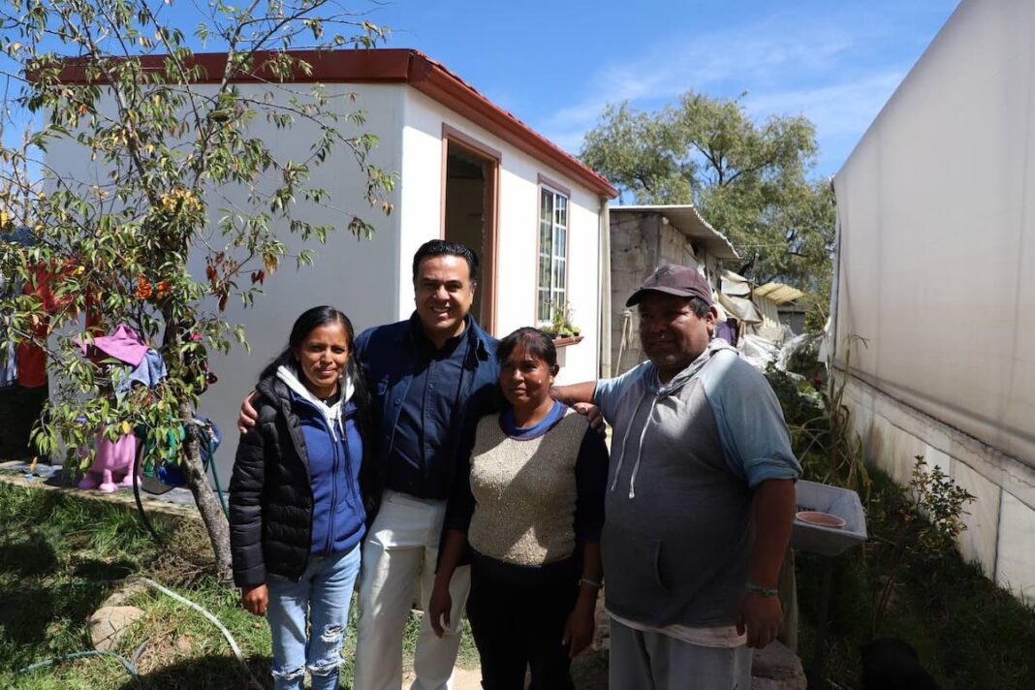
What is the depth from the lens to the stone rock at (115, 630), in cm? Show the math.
Opposite edges: (90, 616), (143, 616)
Real size parallel to the image plane ≈ 23.0 cm
Size in pixels = 143 - 90 = 53 px
Focal length ≈ 730 px
Depth = focal length · real size / size in pixels = 730 · 23.0 / 53 = 316.8 cm
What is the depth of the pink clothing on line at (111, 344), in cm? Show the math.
Opposite edges: (84, 340), (145, 353)
Real size parallel to the image plane ≈ 27.3 cm
Size in pixels = √((145 - 84)² + (353 - 340)²) = 62 px
Depth = focal length · real size / size in pixels = 730 · 27.3 / 62 = 321.4 cm
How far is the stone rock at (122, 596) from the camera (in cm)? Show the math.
Opposite edges: (100, 608), (139, 581)
Real size parallel to the image plane ≈ 22.1 cm
Size in pixels = √((139 - 100)² + (608 - 581)²) = 47 px
Depth = focal length · real size / size in pixels = 730 · 22.1 / 47 = 343.3 cm
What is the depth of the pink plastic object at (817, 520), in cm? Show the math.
Opposite edges: (795, 514), (844, 524)
Real size parallel to the image plane ≈ 18.7 cm
Size in pixels = √((844 - 795)² + (524 - 514)²) = 50 px
Depth = focal length · real size / size in pixels = 730 · 18.7 / 50 = 273.0 cm
